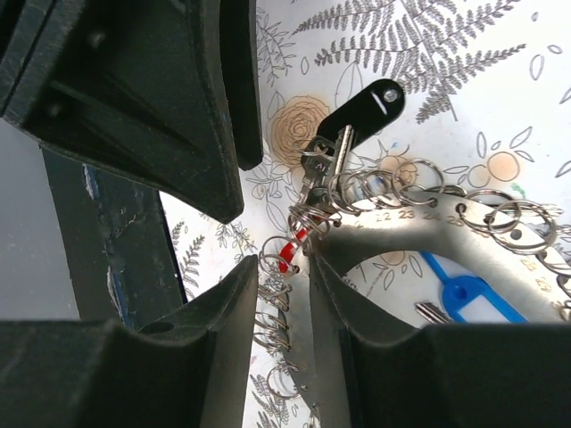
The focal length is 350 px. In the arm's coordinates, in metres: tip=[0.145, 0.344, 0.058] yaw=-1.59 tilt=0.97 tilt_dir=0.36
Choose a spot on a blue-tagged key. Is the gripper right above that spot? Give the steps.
Blue-tagged key: pixel (470, 300)
Spot straight below the gripper: (322, 254)
Error right in the image ≈ 0.071 m
Error up in the image ≈ -0.017 m
Image right, in the arm's axes = (cos(yaw), sin(yaw)) = (cos(-1.59), sin(-1.59)) = (-0.019, -1.000)
Image up, in the arm's axes = (-sin(yaw), cos(yaw)) = (1.000, -0.019)
Move = error right * image right + error up * image up = 0.071 * (-0.019, -1.000) + (-0.017) * (1.000, -0.019) = (-0.018, -0.071) m
New position = tip + move = (0.145, 0.344) + (-0.018, -0.071) = (0.127, 0.273) m
Distance to move = sqrt((-0.018)^2 + (-0.071)^2) = 0.073 m
Lined up (within 0.02 m)? 0.073 >= 0.02, so no
